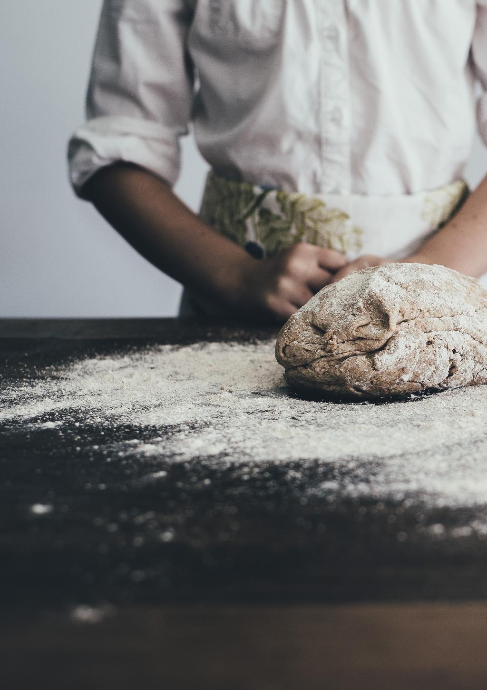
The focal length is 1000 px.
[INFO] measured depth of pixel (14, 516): 64.0 centimeters
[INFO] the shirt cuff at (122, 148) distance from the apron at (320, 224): 24.8 centimeters
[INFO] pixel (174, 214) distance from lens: 112.1 centimeters
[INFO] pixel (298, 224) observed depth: 108.5 centimeters
